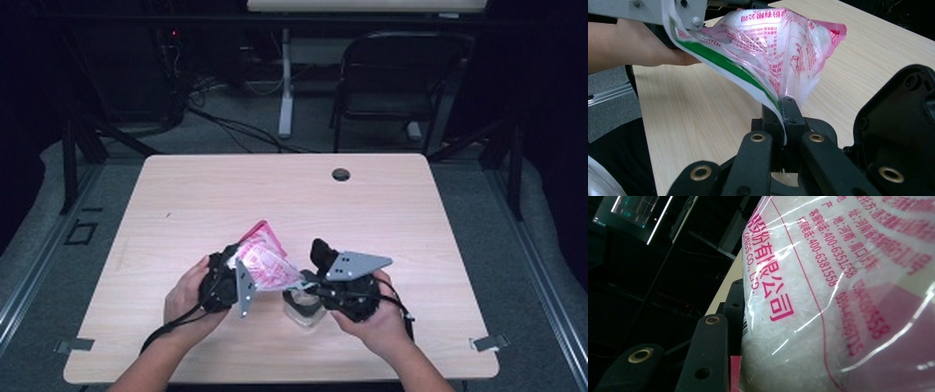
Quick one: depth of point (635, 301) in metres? approx. 1.38 m
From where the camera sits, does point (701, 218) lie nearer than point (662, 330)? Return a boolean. false
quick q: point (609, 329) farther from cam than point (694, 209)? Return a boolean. true
